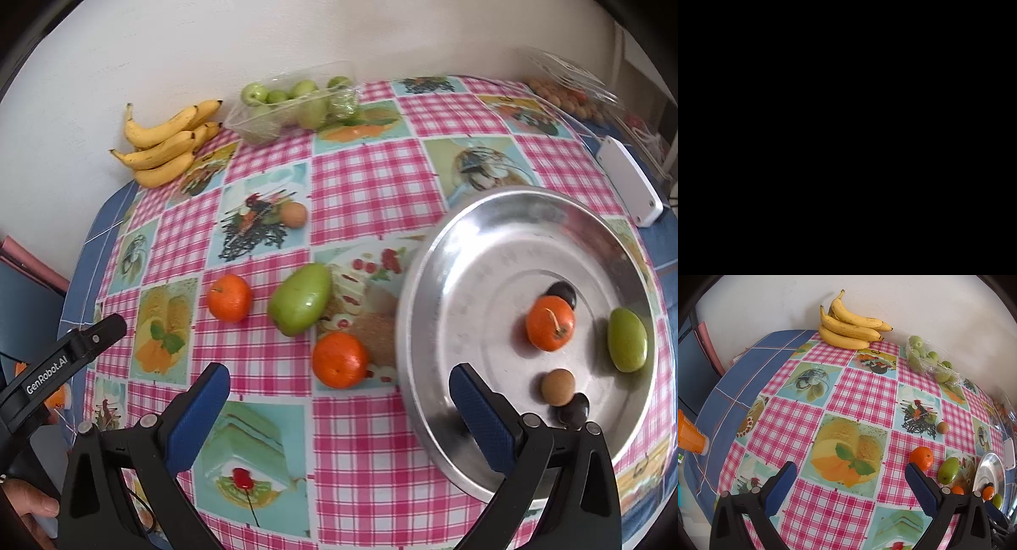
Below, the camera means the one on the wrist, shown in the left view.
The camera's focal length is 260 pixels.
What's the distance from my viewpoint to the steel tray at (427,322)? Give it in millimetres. 164 millimeters
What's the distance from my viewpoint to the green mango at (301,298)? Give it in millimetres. 174 millimeters
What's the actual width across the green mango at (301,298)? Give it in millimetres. 36 millimeters
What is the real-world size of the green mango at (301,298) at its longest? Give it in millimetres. 55 millimeters
